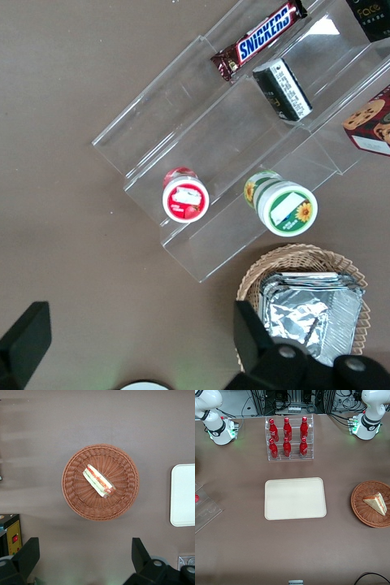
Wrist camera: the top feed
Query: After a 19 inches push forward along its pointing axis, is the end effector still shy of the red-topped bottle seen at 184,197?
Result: No.
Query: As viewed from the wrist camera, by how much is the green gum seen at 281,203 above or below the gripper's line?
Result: 1.0 inches up.
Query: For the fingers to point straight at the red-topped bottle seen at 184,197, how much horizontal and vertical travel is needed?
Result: 1.3 inches to the right, 0.9 inches up.
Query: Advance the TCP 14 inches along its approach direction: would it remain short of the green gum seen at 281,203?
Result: No.
